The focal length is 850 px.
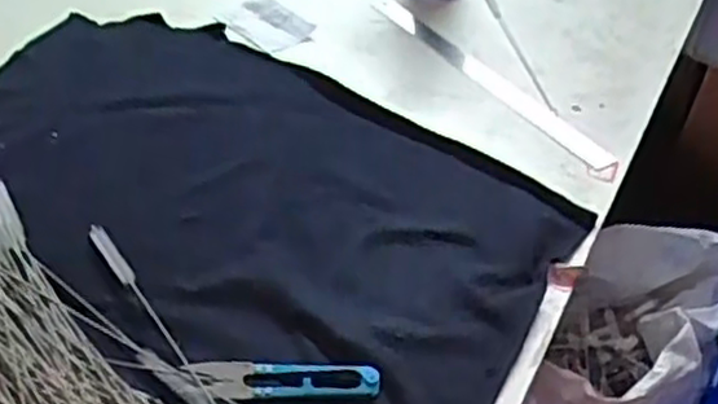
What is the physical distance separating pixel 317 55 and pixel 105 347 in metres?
0.42

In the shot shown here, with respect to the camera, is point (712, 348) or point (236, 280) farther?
point (712, 348)

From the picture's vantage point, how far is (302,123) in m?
0.73

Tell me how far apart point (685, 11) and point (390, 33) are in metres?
0.34

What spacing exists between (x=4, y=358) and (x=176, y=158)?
24.5 centimetres

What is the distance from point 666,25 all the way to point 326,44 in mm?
371

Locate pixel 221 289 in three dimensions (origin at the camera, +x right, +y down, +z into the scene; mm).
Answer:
(-93, 59, 577)

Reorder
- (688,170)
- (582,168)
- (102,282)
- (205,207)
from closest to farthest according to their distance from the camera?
(102,282), (205,207), (582,168), (688,170)

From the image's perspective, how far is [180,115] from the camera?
0.73m

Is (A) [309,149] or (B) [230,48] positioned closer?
(A) [309,149]

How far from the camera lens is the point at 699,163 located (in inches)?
69.88

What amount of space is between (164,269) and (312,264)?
0.10 metres

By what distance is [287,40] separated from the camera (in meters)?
0.89

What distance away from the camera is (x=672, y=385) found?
30.63 inches

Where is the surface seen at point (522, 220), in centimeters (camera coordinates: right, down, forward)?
(12.8, 1.5, 66.8)

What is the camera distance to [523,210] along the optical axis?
0.68 m

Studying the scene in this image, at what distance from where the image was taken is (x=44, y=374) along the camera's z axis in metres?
0.47

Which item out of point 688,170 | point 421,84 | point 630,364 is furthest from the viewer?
point 688,170

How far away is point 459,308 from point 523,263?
7.4 centimetres

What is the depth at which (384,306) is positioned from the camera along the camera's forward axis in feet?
1.93

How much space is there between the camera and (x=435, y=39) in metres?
0.91

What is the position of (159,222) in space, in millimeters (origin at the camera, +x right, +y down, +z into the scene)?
(-144, 15, 619)
